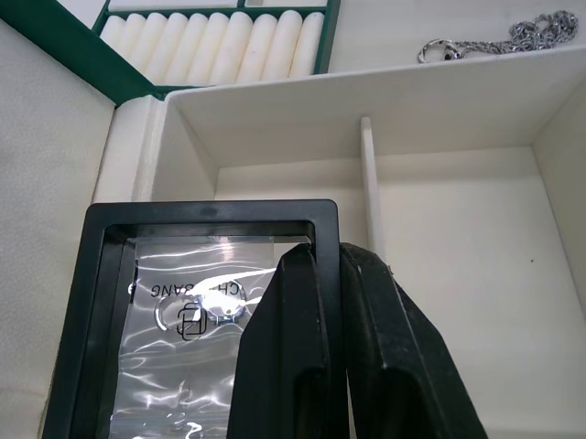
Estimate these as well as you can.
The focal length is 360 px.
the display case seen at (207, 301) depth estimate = 10 cm
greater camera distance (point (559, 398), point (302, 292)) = point (559, 398)
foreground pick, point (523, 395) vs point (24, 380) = point (24, 380)
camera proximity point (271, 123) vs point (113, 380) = point (113, 380)
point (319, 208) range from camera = 9 cm
